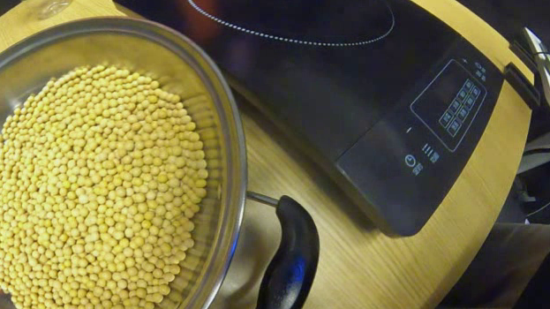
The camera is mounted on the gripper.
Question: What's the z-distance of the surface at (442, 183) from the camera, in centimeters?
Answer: About 16.8 cm

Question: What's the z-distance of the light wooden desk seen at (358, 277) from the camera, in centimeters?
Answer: About 18.2 cm

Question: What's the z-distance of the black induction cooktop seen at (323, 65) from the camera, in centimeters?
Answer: About 18.9 cm

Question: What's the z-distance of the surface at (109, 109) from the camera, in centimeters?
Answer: About 17.9 cm

